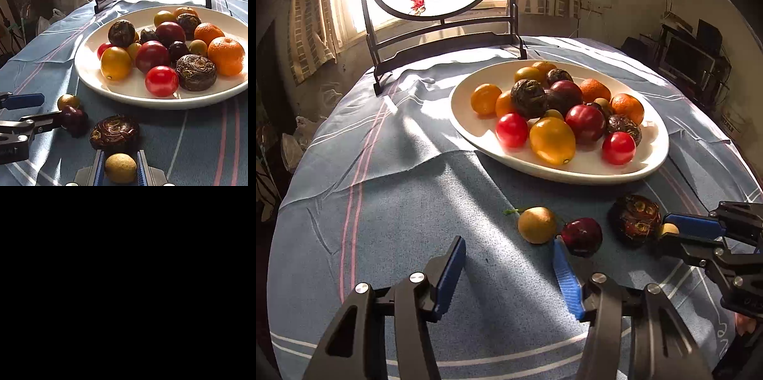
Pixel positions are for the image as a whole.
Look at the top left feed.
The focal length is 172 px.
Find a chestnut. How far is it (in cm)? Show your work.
Pixel: (115, 134)
Edges: (90, 135), (140, 135)
Apparent span = 140 − 90 = 50 px
Real span ≈ 4.1 cm
Depth = focal length × real span ÷ apparent span = 172 × 4.1 ÷ 50 = 14.1 cm
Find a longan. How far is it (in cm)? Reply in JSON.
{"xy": [120, 168], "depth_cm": 11.5}
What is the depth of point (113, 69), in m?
0.184
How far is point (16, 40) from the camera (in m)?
1.728
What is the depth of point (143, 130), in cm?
15.6
